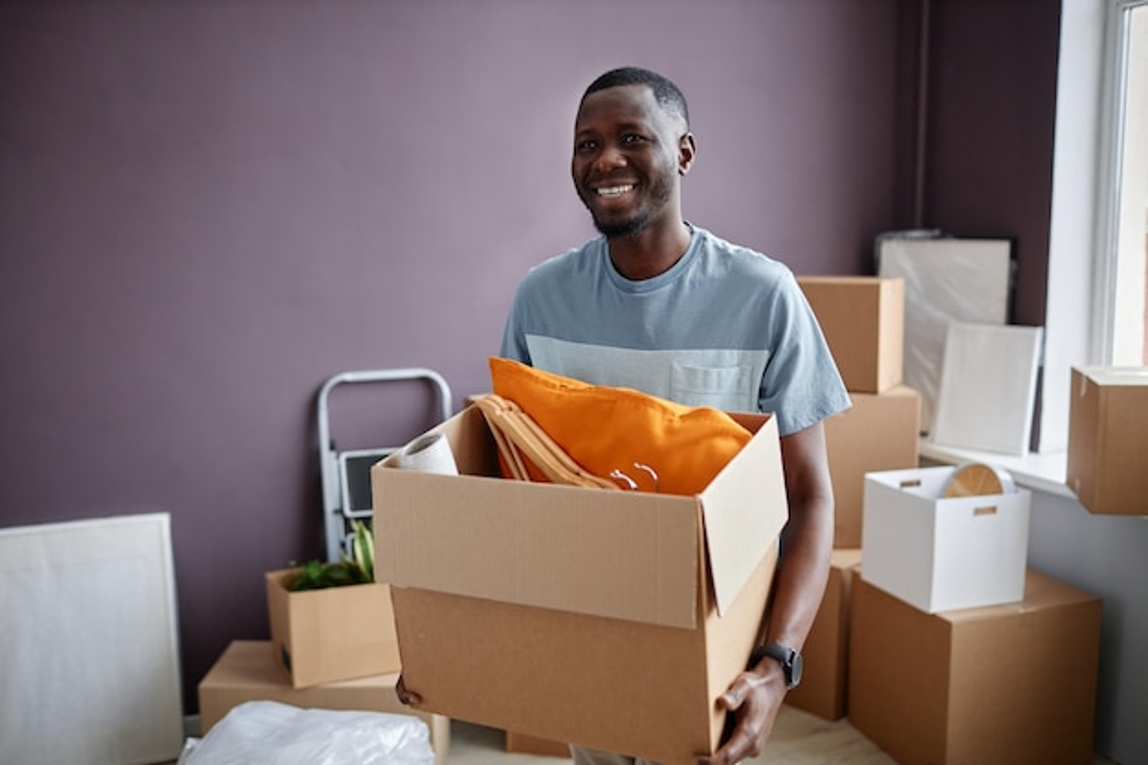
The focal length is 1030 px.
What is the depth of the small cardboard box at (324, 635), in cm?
245.3
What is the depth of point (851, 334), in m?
2.820
